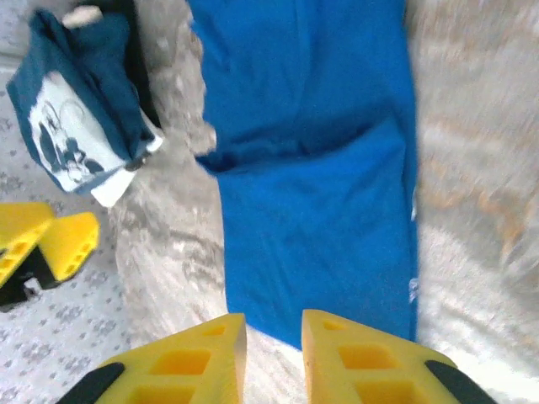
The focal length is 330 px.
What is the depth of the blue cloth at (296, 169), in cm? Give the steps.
Actual span ≈ 17.0 cm
Endpoints: (215, 175), (415, 162)
Apparent span = sqrt((415 - 215)^2 + (175 - 162)^2) = 200 px
Distance from the camera = focal length * actual span / apparent span = 330 * 17.0 / 200 = 28.1 cm
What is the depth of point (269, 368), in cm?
38.5
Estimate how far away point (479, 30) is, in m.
0.193
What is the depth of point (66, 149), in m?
0.446
